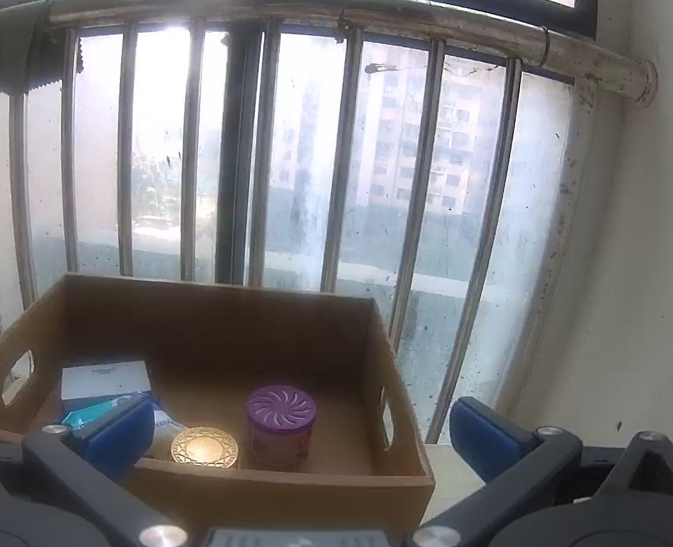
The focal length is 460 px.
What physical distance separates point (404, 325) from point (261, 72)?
20.70 inches

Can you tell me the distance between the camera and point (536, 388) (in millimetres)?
924

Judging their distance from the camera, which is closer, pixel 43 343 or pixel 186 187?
pixel 43 343

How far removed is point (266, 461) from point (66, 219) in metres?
0.65

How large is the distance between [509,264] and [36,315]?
2.587 feet

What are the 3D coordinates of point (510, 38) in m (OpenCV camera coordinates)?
(0.280, -0.370, 0.630)

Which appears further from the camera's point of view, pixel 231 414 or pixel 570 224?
pixel 570 224

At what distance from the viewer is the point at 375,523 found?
0.30m

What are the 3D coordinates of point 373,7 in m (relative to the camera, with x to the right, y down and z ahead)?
(0.065, -0.407, 0.630)

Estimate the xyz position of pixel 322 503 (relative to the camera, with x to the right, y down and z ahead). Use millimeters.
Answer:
(-7, 156, 289)

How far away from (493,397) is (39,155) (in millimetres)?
1091

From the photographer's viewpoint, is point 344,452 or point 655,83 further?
point 655,83

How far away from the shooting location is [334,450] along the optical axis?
1.621 feet

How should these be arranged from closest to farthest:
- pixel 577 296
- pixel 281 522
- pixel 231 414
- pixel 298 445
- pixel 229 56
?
pixel 281 522
pixel 298 445
pixel 231 414
pixel 229 56
pixel 577 296

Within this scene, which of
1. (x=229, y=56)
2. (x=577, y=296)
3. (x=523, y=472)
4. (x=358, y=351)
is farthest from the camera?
(x=577, y=296)

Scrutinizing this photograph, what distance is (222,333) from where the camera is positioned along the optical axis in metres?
0.57

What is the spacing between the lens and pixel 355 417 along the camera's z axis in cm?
55.2

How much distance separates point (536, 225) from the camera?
82.6 centimetres

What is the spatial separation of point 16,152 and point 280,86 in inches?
21.70

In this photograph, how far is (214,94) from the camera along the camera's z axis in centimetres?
74.6

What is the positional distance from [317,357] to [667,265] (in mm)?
555

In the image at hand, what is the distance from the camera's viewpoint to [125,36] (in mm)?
687

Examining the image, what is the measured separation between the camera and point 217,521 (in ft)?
0.95
